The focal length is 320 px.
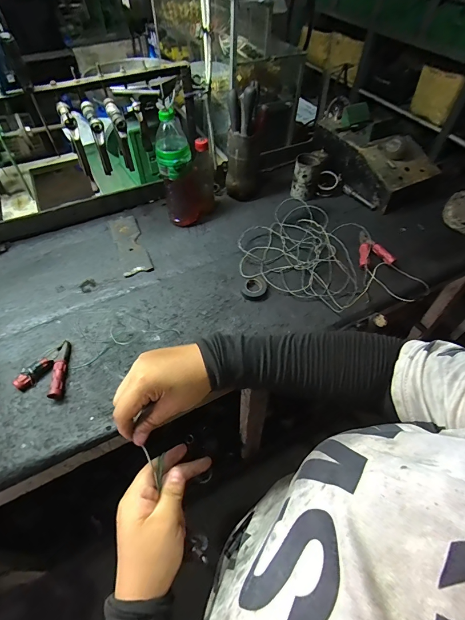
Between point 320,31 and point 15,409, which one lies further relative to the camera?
point 320,31

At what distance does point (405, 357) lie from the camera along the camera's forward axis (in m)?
0.323

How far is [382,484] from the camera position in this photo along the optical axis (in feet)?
0.689

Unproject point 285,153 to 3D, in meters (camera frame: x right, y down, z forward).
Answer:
(0.180, -0.529, 1.092)

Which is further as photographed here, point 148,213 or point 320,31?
point 320,31

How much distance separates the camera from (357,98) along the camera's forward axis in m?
1.965

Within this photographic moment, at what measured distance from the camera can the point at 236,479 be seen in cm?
115.1

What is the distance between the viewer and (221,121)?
3.306 ft

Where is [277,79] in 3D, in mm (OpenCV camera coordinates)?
(136, -692, 970)

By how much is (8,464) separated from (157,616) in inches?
15.25

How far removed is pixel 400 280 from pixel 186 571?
42.09 inches

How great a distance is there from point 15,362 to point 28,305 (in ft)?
0.484

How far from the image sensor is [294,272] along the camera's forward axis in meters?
0.766

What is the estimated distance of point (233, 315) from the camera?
27.73 inches

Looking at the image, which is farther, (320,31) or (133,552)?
(320,31)

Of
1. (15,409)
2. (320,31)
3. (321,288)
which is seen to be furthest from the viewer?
(320,31)

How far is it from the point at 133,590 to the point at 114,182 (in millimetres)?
1088

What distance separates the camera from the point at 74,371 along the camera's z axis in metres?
0.626

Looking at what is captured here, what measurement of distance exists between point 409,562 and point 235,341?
8.78 inches

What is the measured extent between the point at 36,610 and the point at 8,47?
1.539 metres

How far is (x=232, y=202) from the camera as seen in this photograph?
3.161 ft

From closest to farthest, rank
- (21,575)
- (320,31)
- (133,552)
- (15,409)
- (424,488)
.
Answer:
(424,488) → (133,552) → (15,409) → (21,575) → (320,31)

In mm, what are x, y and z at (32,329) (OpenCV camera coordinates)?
(-418, 40, 675)
